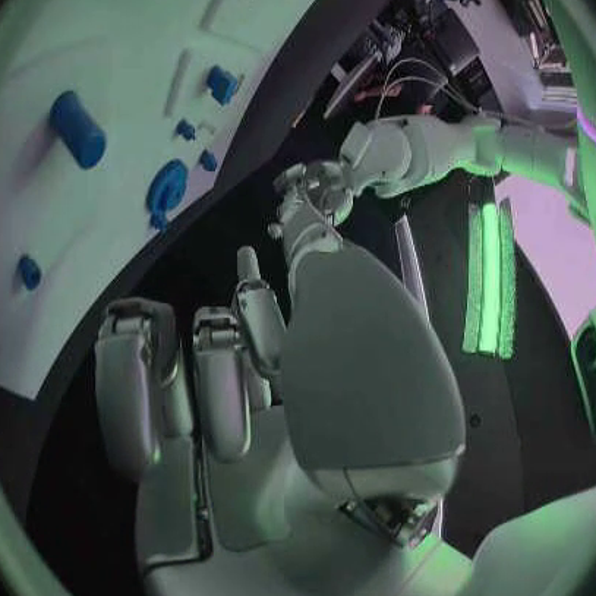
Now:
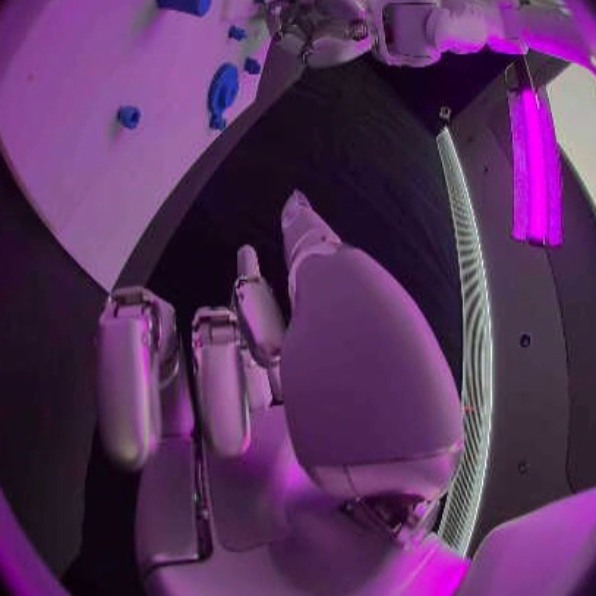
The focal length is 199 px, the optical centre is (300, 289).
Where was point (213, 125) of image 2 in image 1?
[152, 225]
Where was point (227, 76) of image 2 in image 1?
[172, 178]
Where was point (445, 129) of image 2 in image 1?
[404, 217]
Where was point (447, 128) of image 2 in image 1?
[406, 216]
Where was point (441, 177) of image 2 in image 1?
[396, 263]
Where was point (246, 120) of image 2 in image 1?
[201, 204]
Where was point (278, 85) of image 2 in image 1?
[243, 168]
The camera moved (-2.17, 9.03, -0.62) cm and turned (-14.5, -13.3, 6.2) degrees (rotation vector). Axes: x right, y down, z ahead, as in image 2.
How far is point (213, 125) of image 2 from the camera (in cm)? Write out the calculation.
Same point in image 1: (152, 225)
Lens distortion: too large to triangulate
Estimated depth ≈ 24.5 cm
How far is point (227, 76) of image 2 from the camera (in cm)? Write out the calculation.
Same point in image 1: (172, 178)
Lens distortion: too large to triangulate
Estimated depth ≈ 19.7 cm
